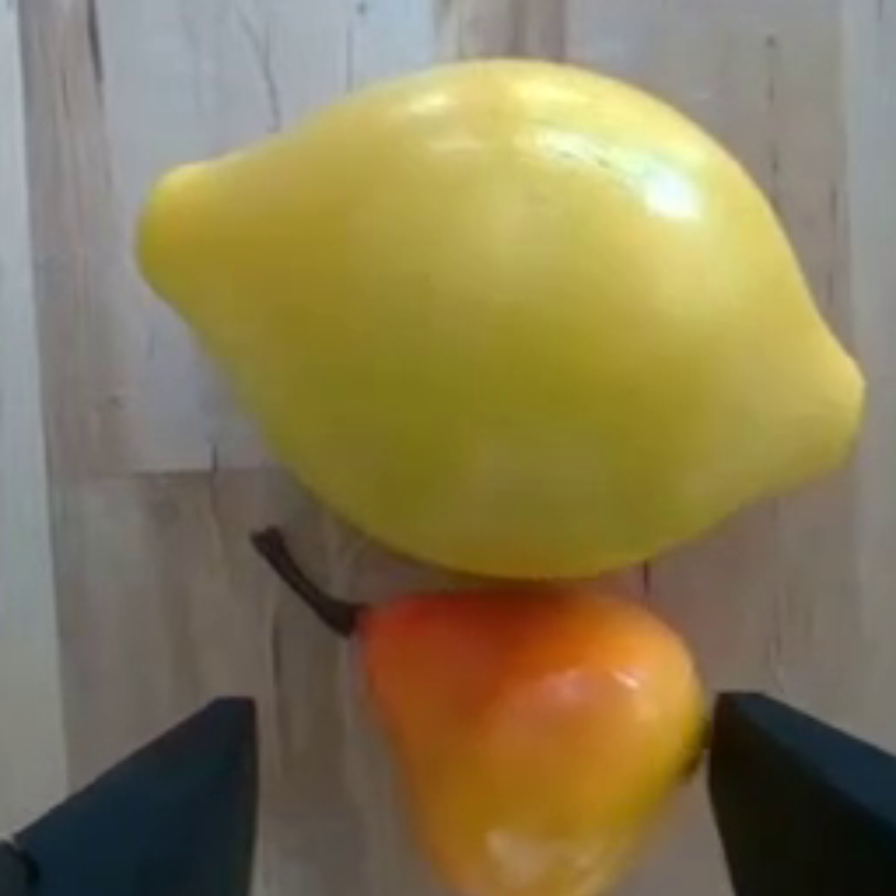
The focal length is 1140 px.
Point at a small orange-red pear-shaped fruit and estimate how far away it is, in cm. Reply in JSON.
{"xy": [533, 740], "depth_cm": 10.2}
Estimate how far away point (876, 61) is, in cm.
12.5
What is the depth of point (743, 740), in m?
0.097
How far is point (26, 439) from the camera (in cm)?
12.4
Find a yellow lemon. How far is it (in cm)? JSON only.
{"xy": [502, 309], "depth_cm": 9.0}
